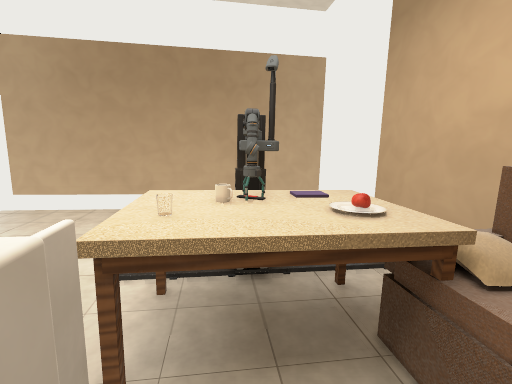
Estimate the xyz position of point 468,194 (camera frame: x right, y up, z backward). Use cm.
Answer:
(190.5, -2.2, -245.3)

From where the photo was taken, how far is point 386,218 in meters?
1.27

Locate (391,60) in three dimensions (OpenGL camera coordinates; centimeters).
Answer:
(174.2, 169.0, -351.8)

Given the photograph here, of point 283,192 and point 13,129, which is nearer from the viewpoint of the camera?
point 283,192

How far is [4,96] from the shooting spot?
5.18m

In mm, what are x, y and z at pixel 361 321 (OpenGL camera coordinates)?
(654, -803, -1696)

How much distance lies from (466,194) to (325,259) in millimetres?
2178

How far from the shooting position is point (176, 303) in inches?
72.66

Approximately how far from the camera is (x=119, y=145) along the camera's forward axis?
221.14 inches

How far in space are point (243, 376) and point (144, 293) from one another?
1.02m

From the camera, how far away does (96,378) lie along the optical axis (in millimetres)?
1243

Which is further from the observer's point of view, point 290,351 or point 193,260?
point 290,351

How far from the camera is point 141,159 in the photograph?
5724 millimetres

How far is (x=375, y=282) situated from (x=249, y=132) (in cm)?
157.9

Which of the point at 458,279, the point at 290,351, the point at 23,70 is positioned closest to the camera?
the point at 458,279

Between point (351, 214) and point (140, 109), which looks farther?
point (140, 109)

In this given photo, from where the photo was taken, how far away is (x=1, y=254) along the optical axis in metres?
0.38

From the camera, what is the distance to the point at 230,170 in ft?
19.80

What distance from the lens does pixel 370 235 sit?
1.04 m

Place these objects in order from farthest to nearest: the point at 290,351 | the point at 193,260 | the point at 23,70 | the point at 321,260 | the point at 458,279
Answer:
the point at 23,70 > the point at 290,351 > the point at 458,279 > the point at 321,260 > the point at 193,260

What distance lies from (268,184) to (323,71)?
2.74 metres

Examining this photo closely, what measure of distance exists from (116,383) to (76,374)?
1.297ft

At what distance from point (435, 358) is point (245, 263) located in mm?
920
